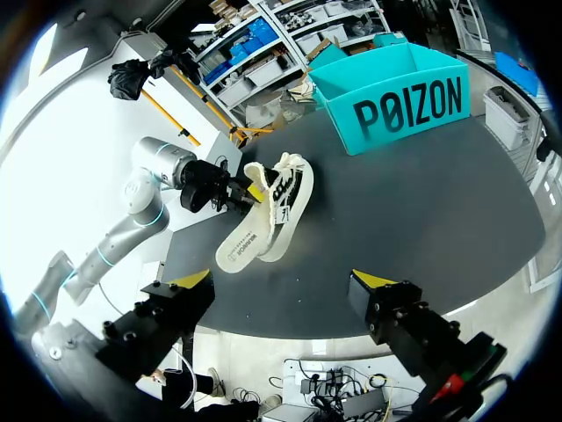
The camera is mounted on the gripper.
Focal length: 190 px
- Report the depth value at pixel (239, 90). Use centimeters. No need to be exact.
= 190
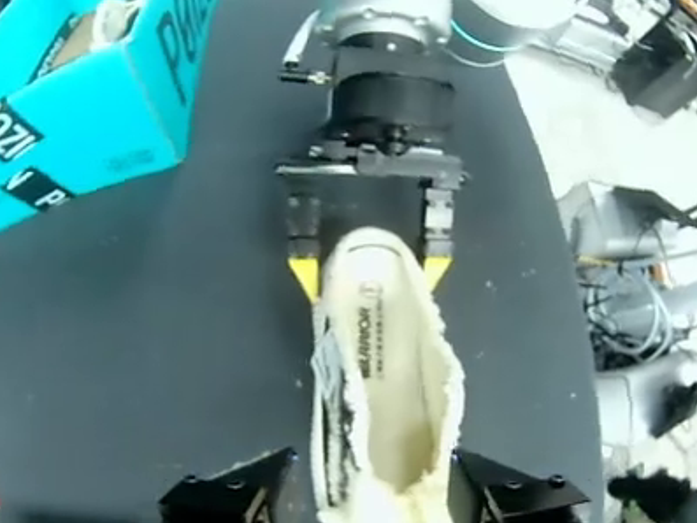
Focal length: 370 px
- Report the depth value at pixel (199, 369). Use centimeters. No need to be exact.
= 27
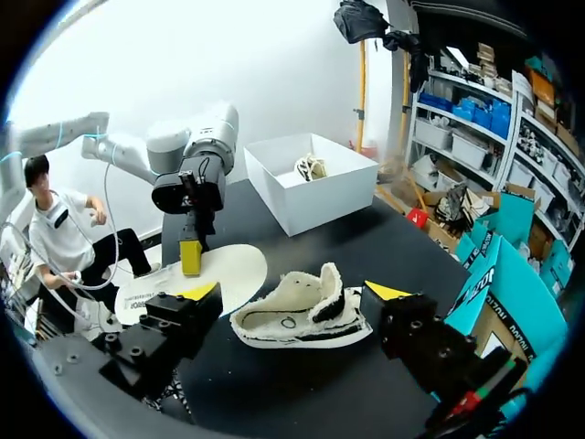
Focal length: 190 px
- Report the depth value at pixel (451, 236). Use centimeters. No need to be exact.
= 124
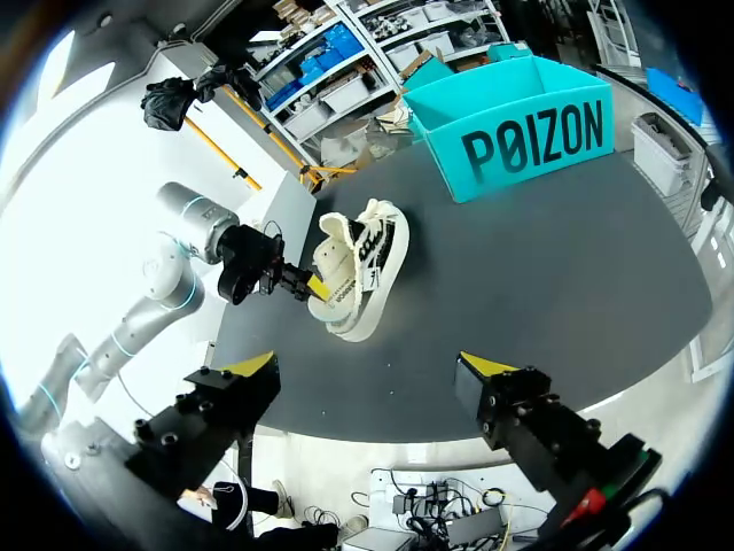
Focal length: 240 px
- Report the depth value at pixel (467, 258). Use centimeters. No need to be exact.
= 34
